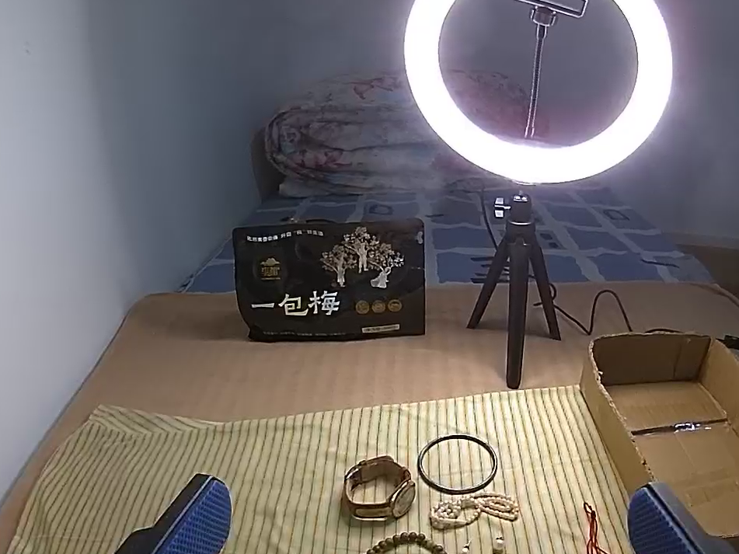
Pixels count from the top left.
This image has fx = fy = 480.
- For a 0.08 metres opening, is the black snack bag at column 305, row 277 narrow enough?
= nope
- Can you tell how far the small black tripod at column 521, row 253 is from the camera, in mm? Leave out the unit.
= 496
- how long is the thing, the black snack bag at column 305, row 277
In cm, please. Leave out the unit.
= 23.3
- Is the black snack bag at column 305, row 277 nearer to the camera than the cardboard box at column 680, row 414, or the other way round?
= cardboard box
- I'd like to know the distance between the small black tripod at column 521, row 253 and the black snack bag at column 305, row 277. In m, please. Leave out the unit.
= 0.254
